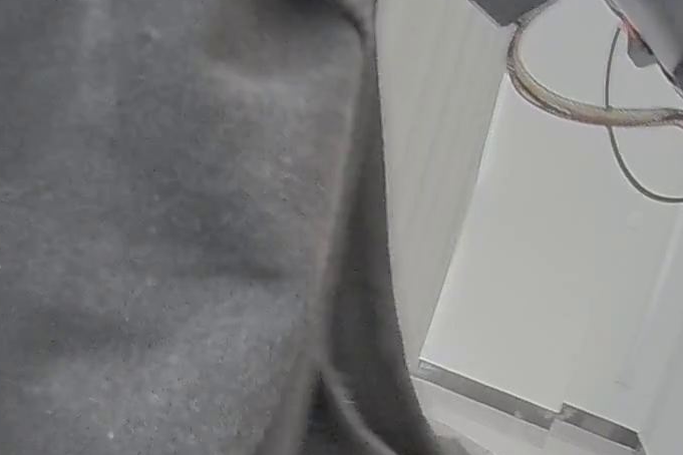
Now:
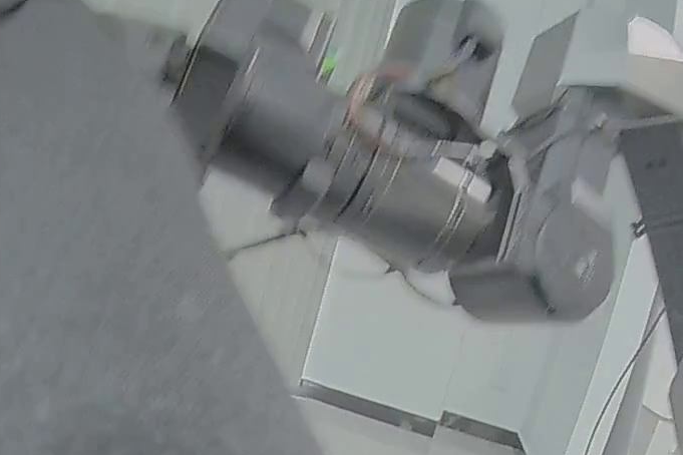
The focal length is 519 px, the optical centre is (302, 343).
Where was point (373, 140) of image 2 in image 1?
moved
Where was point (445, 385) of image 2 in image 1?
[569, 375]
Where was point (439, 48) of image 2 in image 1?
moved
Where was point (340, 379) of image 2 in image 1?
[457, 360]
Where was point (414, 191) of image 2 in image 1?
moved
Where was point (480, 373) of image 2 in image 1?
[604, 366]
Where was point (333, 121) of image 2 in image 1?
moved
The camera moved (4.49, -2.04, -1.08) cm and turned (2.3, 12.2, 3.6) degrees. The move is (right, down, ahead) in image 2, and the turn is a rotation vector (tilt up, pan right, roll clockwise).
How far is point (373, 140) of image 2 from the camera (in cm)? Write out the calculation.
In image 1: it moved, so can't triangulate
Estimated depth ~ 19.6 cm
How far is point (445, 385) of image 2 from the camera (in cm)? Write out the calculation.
In image 1: (569, 375)
Lens distortion: too large to triangulate
Estimated depth ~ 248.2 cm
